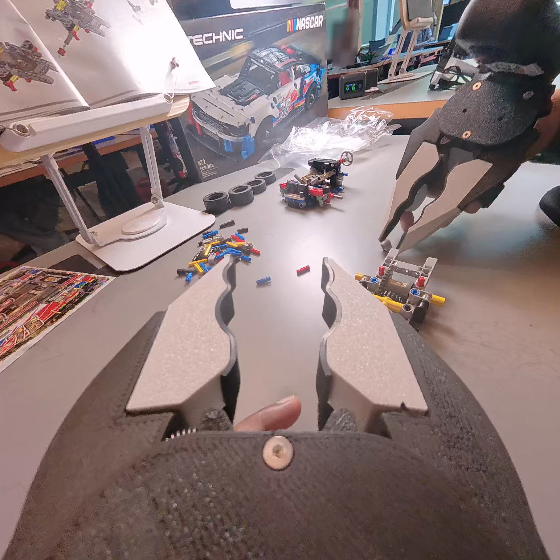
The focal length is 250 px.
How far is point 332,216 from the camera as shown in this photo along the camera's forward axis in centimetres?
36.0

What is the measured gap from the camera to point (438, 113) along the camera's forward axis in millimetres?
241

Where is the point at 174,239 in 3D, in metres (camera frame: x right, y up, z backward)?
(-0.160, 0.061, -0.375)

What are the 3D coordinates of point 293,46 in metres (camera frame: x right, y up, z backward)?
(0.029, 0.503, -0.543)

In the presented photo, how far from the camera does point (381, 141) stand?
606 millimetres

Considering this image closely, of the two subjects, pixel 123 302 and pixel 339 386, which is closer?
pixel 339 386

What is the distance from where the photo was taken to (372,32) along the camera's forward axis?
15.307ft

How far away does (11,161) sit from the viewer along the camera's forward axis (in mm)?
246

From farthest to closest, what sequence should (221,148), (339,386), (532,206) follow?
(221,148)
(532,206)
(339,386)

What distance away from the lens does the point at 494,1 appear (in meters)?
0.149

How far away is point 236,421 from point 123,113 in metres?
0.370

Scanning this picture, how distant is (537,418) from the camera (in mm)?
141

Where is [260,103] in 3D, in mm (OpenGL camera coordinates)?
(-45, 394, -563)

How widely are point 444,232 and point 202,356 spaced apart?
1.026ft

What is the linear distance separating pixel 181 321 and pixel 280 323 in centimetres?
14.2

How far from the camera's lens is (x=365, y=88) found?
2.679 ft

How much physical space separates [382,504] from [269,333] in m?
0.176

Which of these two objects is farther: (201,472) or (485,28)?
(485,28)

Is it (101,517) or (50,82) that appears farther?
(50,82)

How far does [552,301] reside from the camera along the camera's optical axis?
0.649 ft

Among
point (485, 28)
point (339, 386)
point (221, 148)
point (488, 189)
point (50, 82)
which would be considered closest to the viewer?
point (339, 386)

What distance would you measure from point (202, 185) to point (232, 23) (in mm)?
296

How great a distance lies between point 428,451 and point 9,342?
14.76 inches
